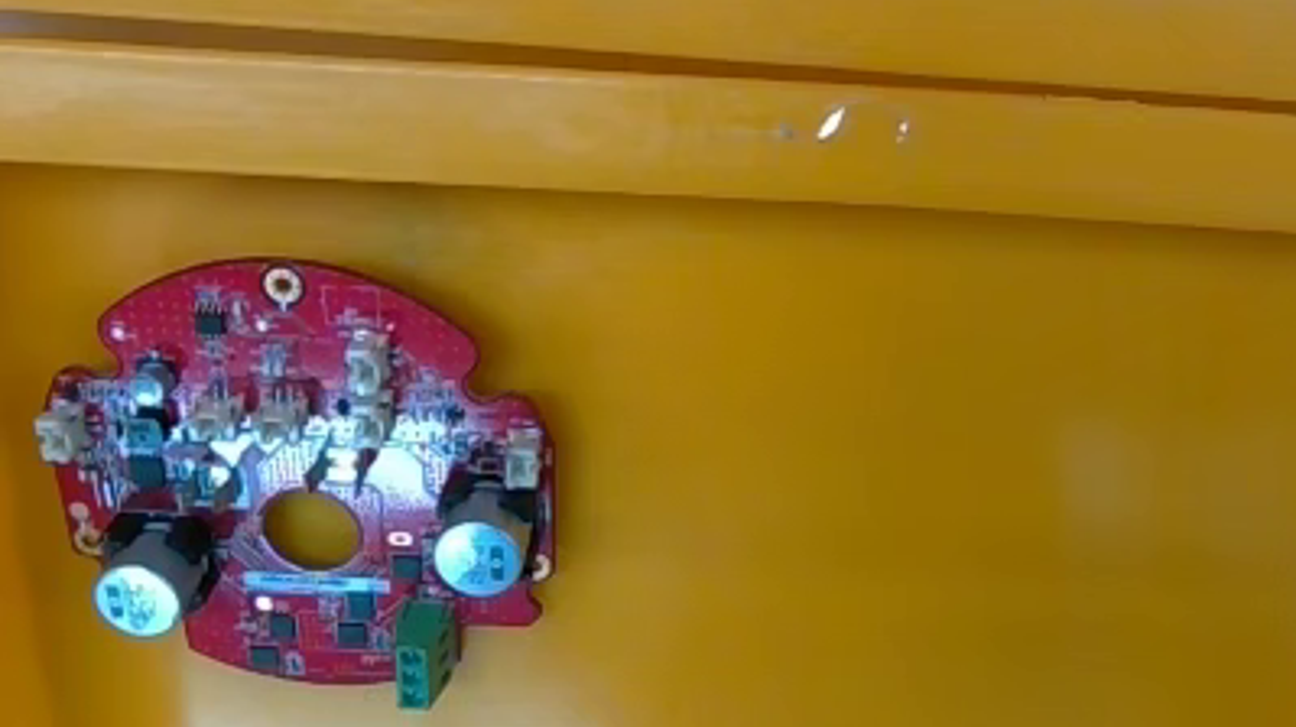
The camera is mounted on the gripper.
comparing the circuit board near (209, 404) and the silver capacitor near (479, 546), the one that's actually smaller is the silver capacitor.
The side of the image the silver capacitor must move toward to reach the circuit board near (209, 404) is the left.
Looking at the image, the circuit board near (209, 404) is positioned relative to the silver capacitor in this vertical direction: up.
